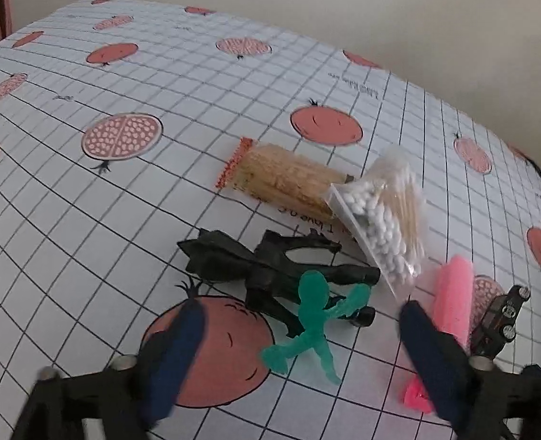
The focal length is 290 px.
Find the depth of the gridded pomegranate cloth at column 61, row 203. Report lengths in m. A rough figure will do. 0.17 m from the camera.
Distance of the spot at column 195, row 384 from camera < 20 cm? yes
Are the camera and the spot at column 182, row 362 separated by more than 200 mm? no
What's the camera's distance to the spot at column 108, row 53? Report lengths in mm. Close to 292 mm.
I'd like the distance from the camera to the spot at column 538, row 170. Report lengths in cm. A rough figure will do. The camera is 33 cm from the spot at column 538, row 170.
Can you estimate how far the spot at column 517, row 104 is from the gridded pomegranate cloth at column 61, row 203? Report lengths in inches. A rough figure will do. 25 in or so.
